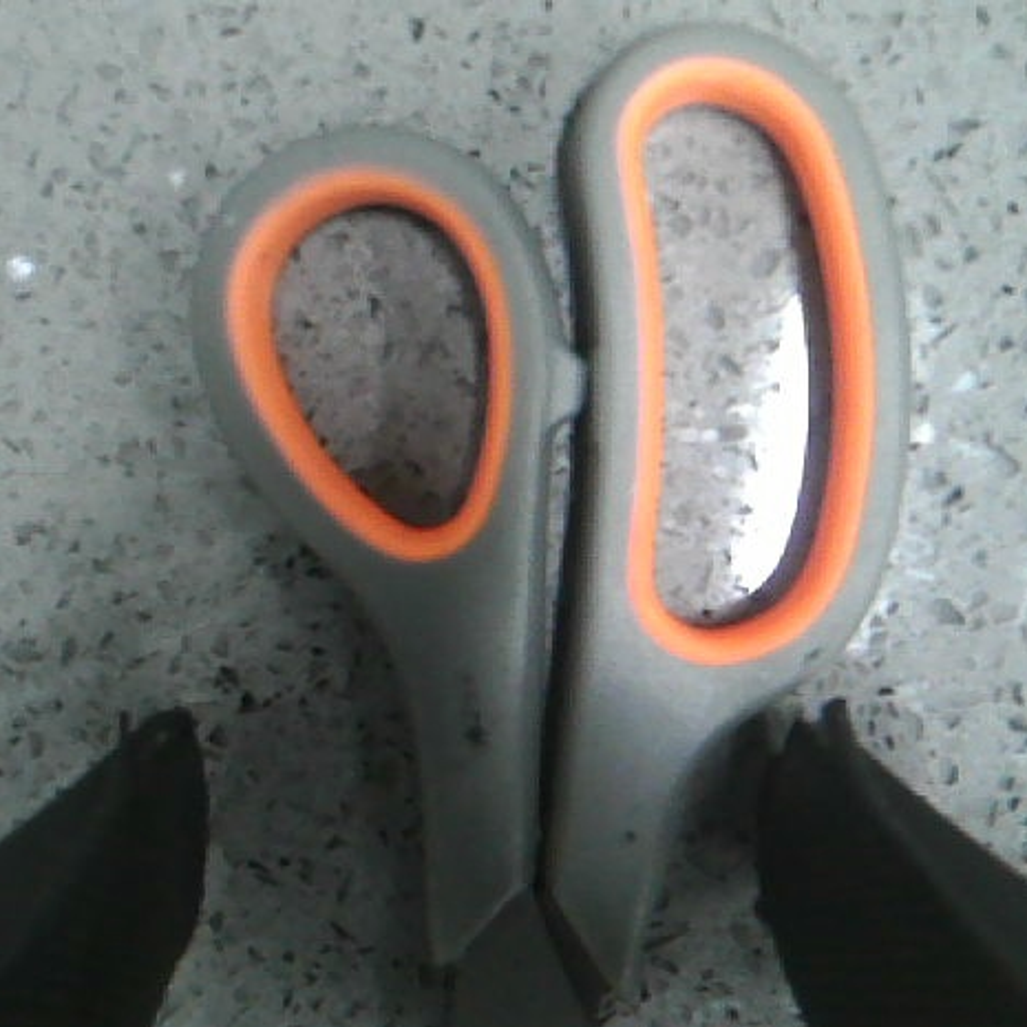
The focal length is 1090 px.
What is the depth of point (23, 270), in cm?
13.3
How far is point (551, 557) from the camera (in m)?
0.129
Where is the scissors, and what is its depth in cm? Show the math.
Location: (559, 752)
Edge pixels: (373, 621), (905, 435)
Size in the image = √((905 - 373)² + (621 - 435)²) = 564 px
Actual size ≈ 6.1 cm
Distance = focal length · actual size / size in the image = 1090 · 6.1 / 564 = 11.8 cm
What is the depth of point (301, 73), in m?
0.131
